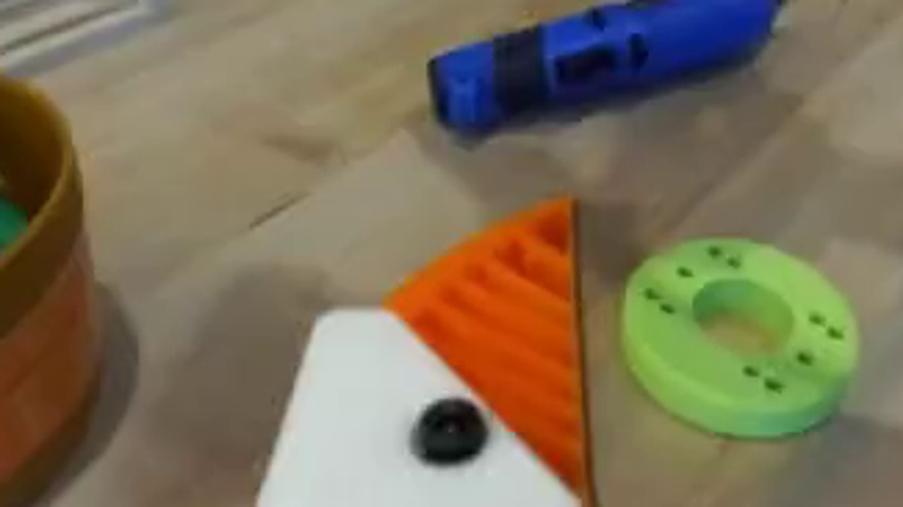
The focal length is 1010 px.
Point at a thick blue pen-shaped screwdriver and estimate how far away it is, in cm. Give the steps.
Position in the image: (682, 29)
Opposite edges: (598, 6), (622, 91)
Size in pixels = √((622 - 598)² + (91 - 6)²) = 88 px
True size ≈ 4.3 cm
Distance = focal length · true size / size in pixels = 1010 · 4.3 / 88 = 49.4 cm
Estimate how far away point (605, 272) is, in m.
0.416
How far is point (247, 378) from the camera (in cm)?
35.7
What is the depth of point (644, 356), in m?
0.362
